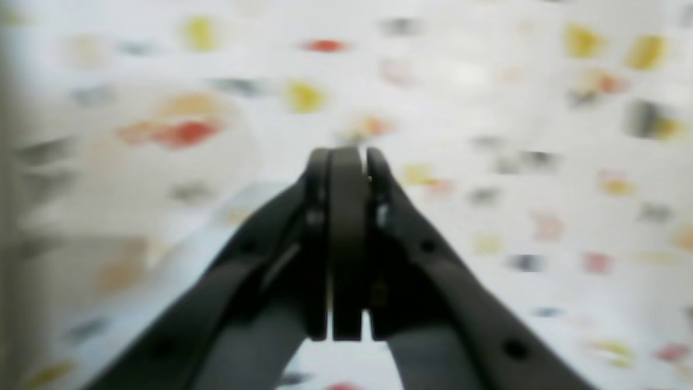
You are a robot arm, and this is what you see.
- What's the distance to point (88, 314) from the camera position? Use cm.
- approximately 14.6 centimetres
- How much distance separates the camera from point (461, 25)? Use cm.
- approximately 15.0 centimetres
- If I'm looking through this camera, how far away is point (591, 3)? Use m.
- approximately 0.152 metres
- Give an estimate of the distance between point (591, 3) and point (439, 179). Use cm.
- approximately 7.7 centimetres
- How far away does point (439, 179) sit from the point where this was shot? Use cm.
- approximately 15.5 centimetres
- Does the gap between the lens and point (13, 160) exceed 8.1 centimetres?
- yes
